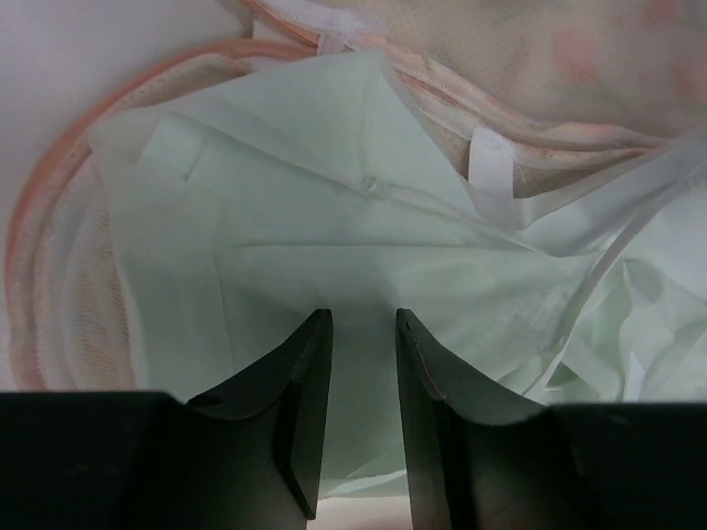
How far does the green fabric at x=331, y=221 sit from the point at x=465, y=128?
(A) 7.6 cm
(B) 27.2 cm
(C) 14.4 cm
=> (A) 7.6 cm
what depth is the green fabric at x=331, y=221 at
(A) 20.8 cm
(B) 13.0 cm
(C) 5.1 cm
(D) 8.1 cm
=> (B) 13.0 cm
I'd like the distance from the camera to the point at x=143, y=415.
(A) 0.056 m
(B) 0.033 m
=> (B) 0.033 m
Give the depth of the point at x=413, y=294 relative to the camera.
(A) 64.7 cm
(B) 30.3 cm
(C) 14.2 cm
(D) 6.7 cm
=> (C) 14.2 cm
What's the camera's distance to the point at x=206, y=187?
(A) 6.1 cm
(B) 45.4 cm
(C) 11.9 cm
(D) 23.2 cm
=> (C) 11.9 cm
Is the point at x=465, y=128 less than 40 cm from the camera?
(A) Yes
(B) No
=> (A) Yes
